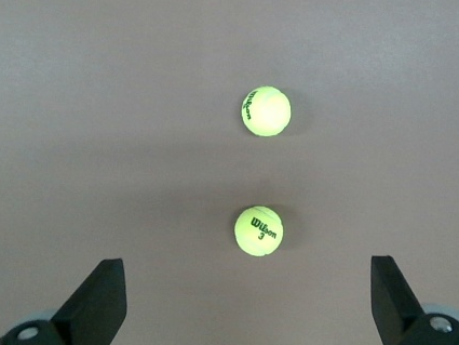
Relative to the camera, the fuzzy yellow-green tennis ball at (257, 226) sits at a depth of fifty-seven centimetres.
